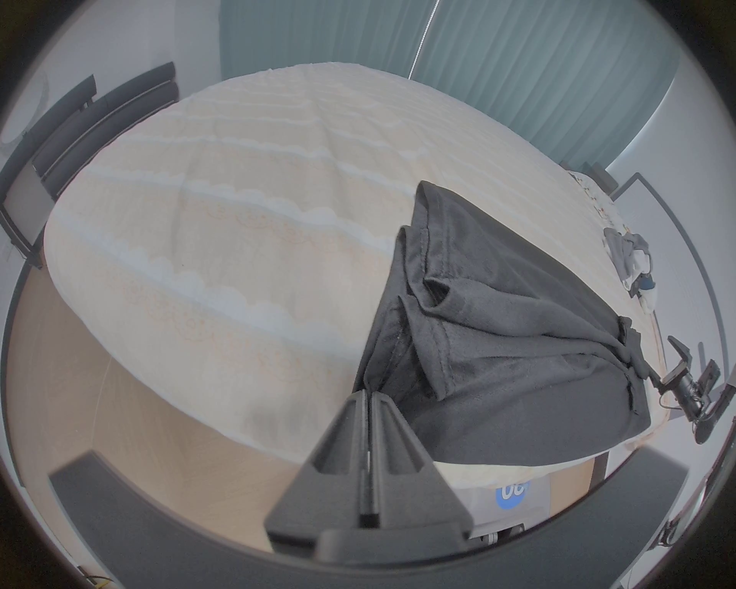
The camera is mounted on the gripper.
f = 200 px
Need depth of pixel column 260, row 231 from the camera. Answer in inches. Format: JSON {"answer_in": 4.7}
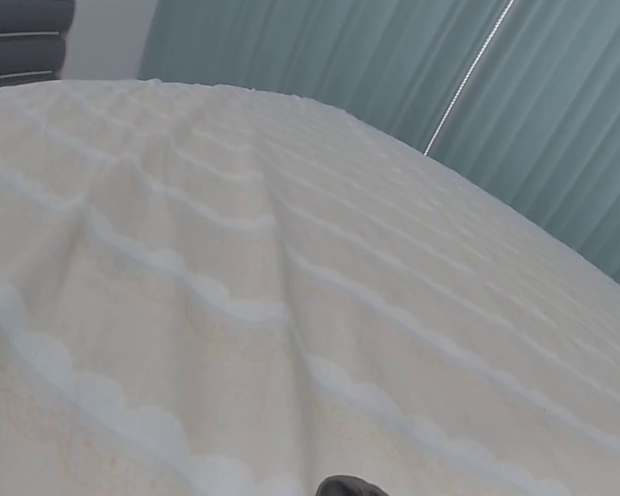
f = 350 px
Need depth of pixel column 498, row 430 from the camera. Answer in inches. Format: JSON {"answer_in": 6.0}
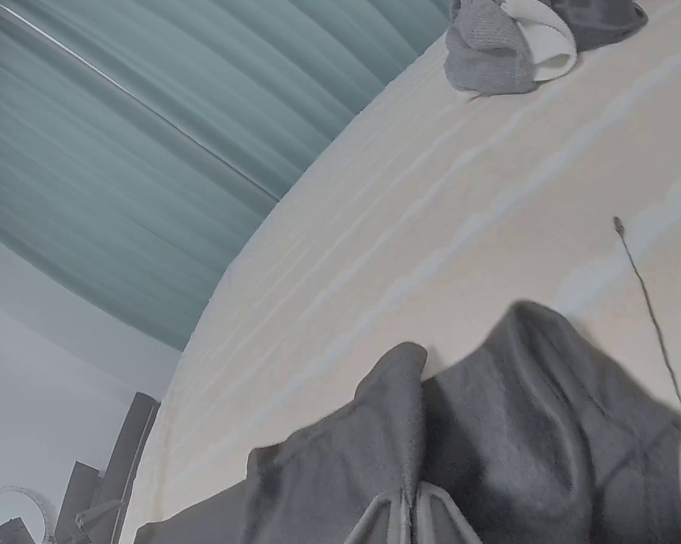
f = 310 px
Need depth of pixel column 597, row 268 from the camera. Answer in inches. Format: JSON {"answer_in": 3.6}
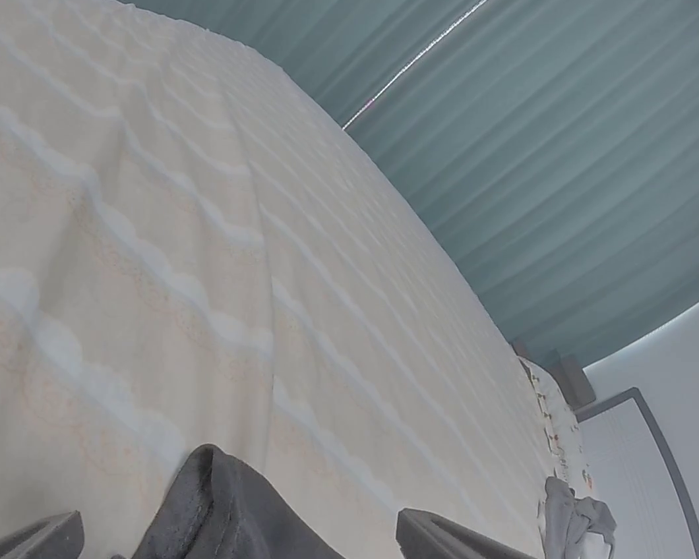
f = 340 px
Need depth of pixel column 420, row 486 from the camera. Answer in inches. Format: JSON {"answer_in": 10.1}
